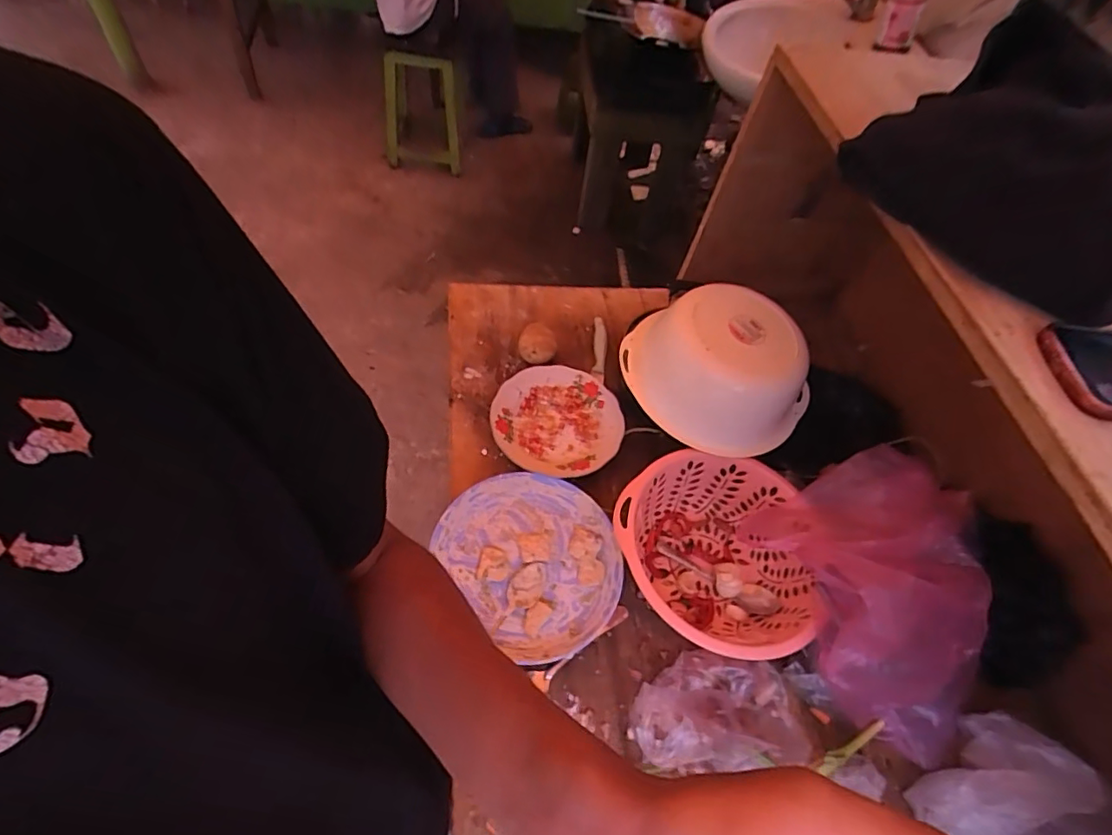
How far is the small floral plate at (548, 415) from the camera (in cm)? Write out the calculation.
Edges: (489, 423), (624, 423)
Physical size ≈ 19.2 cm
Size in the image = 624 − 489 = 135 px
Focal length ≈ 550 px
Depth = focal length × physical size ÷ size in the image = 550 × 19.2 ÷ 135 = 78.2 cm
